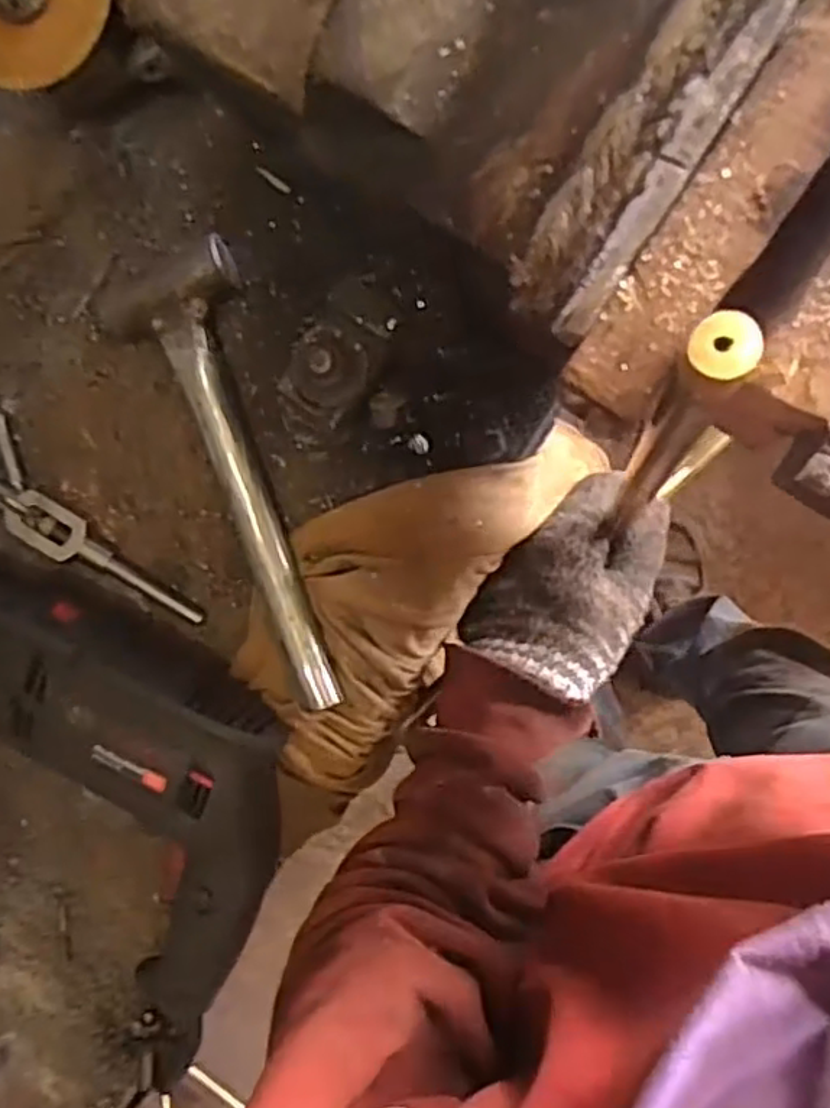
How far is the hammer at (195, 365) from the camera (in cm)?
44.4
